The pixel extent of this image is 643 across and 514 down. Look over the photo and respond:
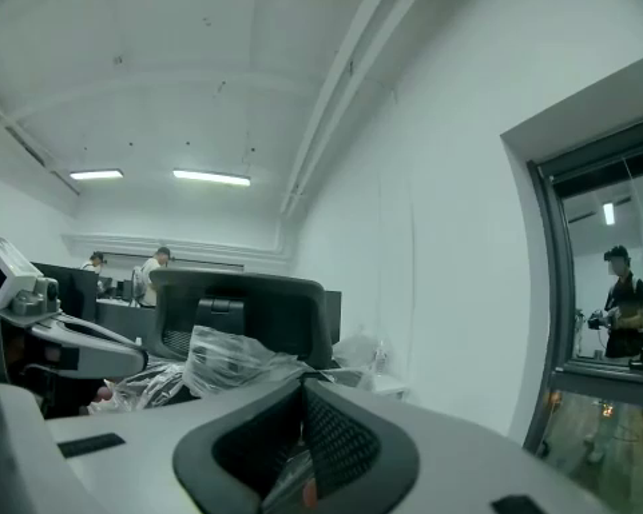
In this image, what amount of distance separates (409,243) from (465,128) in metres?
0.628

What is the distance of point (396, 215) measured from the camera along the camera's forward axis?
1.223 metres

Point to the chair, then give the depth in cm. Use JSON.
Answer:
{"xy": [245, 309], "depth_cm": 23.4}

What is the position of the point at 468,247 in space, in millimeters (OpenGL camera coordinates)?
(583, 50, -718)

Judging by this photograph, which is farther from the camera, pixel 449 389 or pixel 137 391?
pixel 449 389

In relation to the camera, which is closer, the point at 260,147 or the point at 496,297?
the point at 496,297

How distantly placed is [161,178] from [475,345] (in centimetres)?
495.7

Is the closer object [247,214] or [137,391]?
[137,391]

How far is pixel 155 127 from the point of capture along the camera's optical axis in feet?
7.194

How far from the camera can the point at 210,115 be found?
7.262ft

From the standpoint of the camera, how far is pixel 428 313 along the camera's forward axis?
86.5 centimetres

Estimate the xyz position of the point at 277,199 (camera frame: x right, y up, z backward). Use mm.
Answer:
(-892, 1193, -4066)

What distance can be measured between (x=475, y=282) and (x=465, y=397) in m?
0.437

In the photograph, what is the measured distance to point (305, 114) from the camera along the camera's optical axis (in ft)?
7.644

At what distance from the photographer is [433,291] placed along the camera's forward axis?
0.861 metres

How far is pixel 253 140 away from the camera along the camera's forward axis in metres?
2.765

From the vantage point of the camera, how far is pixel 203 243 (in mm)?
3522

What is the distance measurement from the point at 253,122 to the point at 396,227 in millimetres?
2453
